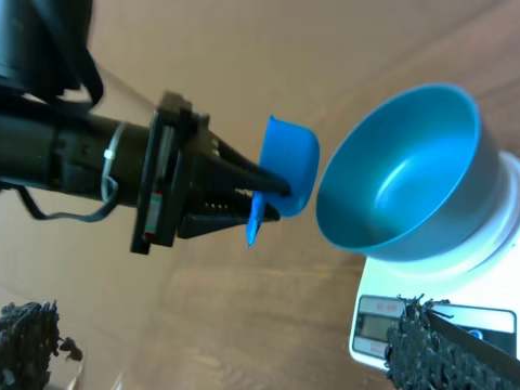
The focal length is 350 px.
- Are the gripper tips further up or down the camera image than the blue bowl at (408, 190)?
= down
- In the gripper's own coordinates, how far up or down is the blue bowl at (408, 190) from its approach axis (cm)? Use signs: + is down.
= 7.1
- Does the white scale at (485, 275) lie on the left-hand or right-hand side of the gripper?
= right
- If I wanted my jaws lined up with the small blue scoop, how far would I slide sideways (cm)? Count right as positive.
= 4.7
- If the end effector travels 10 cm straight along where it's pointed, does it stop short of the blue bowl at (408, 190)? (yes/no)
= yes
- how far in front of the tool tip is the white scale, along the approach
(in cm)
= 14.4
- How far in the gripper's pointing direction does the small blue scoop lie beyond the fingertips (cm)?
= 19.0
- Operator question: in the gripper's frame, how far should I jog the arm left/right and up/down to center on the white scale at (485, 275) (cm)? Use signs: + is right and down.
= [19.4, 9.5]
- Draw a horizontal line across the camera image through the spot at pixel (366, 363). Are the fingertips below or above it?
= above
